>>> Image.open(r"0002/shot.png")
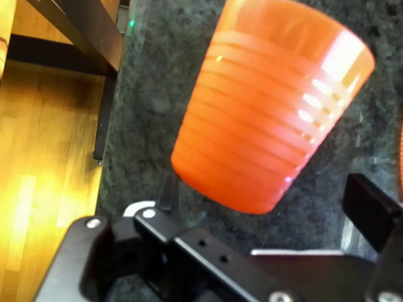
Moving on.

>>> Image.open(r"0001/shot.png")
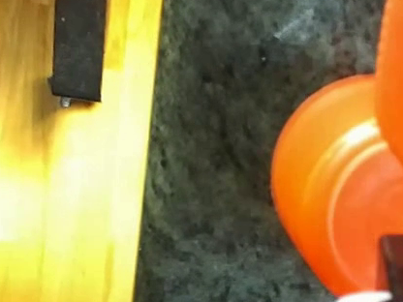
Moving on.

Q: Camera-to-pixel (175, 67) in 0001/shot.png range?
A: 269 mm
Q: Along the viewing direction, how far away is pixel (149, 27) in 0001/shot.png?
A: 1199 mm
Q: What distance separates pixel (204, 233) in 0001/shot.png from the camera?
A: 272 mm
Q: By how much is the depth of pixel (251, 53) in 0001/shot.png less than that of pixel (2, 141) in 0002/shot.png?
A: 858 mm
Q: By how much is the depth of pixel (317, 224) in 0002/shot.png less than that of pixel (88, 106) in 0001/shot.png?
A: 1039 mm
